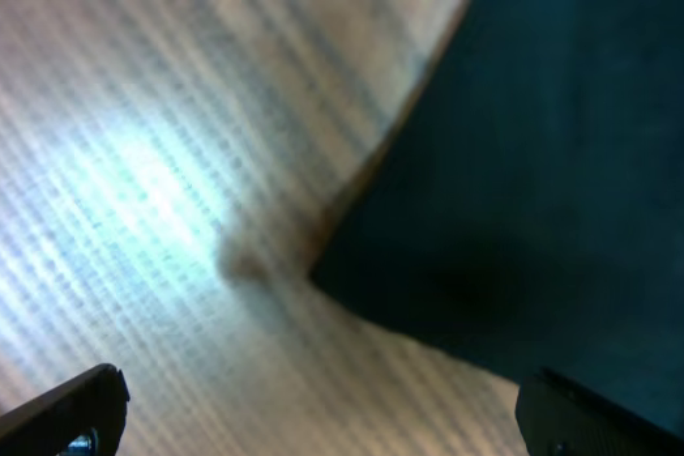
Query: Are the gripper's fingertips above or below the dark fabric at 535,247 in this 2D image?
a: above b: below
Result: b
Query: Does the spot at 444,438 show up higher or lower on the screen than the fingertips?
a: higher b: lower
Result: b
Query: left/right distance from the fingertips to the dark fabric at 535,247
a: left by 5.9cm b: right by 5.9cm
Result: b
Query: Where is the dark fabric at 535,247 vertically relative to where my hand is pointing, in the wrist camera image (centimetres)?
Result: Up by 2.0cm
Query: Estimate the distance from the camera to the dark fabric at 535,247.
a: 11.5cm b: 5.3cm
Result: a
